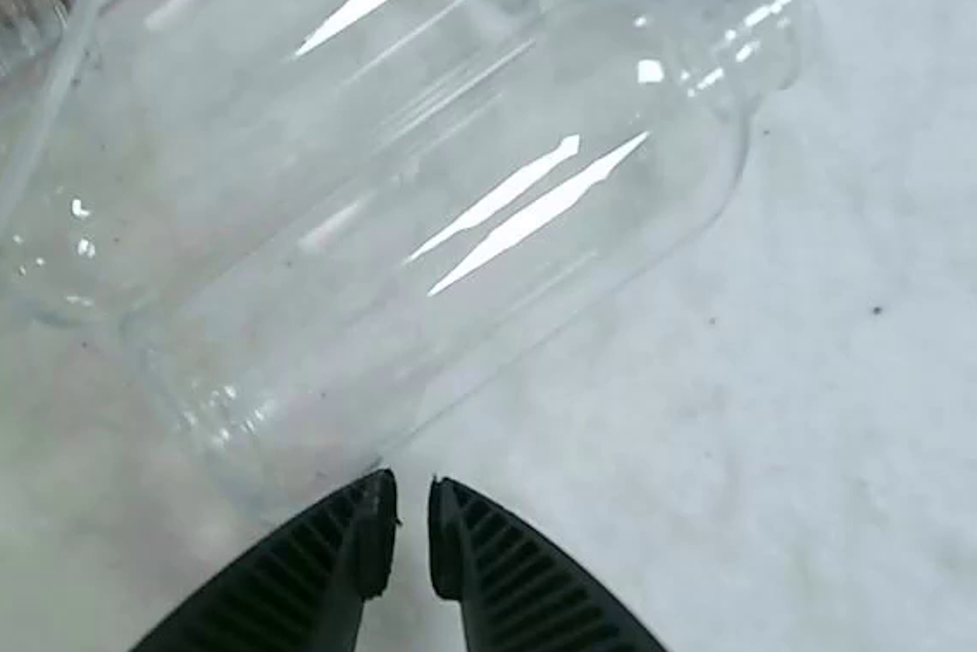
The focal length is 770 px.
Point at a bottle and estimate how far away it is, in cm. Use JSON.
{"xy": [584, 144], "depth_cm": 14.9}
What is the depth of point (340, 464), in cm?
14.7
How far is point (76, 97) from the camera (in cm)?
15.4
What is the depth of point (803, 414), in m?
0.14
